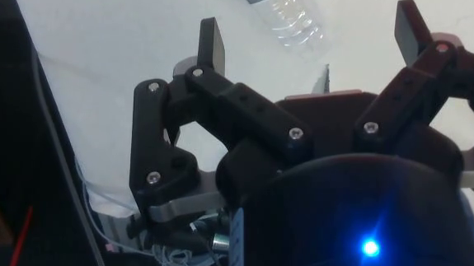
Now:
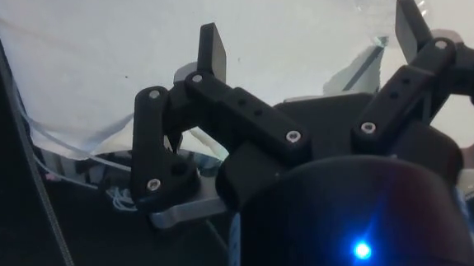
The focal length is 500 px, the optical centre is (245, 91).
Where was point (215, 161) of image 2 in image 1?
hidden
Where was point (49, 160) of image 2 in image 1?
[105, 226]
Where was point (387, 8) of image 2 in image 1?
[286, 28]
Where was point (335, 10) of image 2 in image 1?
[279, 50]
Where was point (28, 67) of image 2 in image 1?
[78, 130]
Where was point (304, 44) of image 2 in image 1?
[268, 82]
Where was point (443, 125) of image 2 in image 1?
hidden
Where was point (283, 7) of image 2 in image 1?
[241, 53]
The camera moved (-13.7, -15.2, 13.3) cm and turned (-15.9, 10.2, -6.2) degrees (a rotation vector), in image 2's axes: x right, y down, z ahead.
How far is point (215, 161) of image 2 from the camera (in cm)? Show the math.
Match in image 1: hidden, so can't triangulate
Depth by eye ≈ 68.2 cm
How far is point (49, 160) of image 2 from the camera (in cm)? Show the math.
Match in image 1: (105, 226)
Lens distortion: small
With the camera's turn undone = (105, 226) rotated by (15.9, -10.2, 6.2) degrees = (2, 67)
Disparity in y = 67 - 160 = -93 px
Pixels from centre = 67 - 91 = -24 px
Depth = (focal length * move down - pixels from centre * move ahead) / disparity = (500 * (-15.2) - (-24) * 13.3) / (-93) = (-7600 - (-319.2)) / (-93) = -7280.8 / (-93) = 78.3 cm
